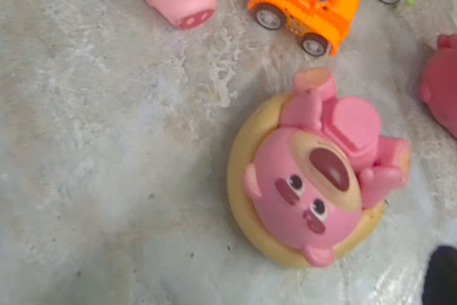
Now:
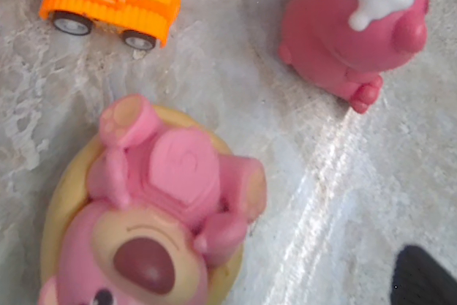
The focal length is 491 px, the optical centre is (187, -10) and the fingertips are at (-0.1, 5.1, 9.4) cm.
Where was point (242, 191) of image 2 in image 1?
[395, 157]
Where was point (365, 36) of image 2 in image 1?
out of view
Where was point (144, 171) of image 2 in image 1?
[328, 116]
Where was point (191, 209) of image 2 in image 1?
[358, 155]
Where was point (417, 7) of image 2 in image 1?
out of view
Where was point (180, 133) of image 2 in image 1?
[356, 101]
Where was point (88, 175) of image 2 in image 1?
[283, 109]
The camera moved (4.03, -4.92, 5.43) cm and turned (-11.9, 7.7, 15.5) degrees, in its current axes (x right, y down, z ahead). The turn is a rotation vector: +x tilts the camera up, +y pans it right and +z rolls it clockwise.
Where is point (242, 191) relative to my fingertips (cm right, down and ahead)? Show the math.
Match in image 1: (395, 157)
Lens distortion: small
Without the rotation = (395, 157) rotated by (11.9, -7.7, -15.5) degrees = (336, -2)
Disparity in y = -2 - 191 = -193 px
Pixels from centre = -2 - (-10) = 8 px
Depth = (focal length * move down - pixels from centre * move ahead) / disparity = (491 * (-4.92) - 8 * 5.43) / (-193) = (-2415.72 - 43.44) / (-193) = -2459.16 / (-193) = 12.7 cm
Right of the camera ~ 1.4 cm
Down from the camera ~ 4.9 cm
From the fingertips = (right, down, depth) - fingertips = (1.4, 4.9, 12.7) - (-0.1, 5.1, 9.4) = (1.5, -0.2, 3.3) cm
Between the fingers? no
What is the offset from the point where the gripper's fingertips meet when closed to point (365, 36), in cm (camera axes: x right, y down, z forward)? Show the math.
Match in image 1: out of view, so can't triangulate
Depth by eye ~ 13.3 cm
Right of the camera = (x - centre x) * depth / focal length = (365 - 187) * 13.3 / 491 = 4.8 cm
Down from the camera = (y - centre y) * depth / focal length = (36 - (-10)) * 13.3 / 491 = 1.2 cm
From the fingertips = (right, down, depth) - fingertips = (4.8, 1.2, 13.3) - (-0.1, 5.1, 9.4) = (4.9, -3.9, 3.9) cm
Between the fingers? no
